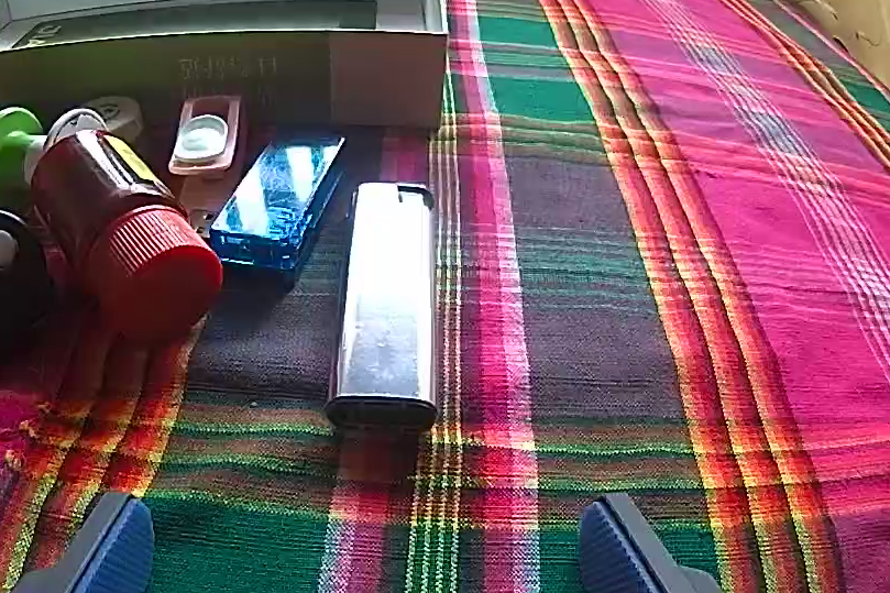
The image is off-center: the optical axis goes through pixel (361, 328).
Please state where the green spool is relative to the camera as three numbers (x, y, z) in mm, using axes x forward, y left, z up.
(178, 104, 53)

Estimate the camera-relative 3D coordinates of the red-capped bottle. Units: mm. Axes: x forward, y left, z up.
(143, 52, 22)

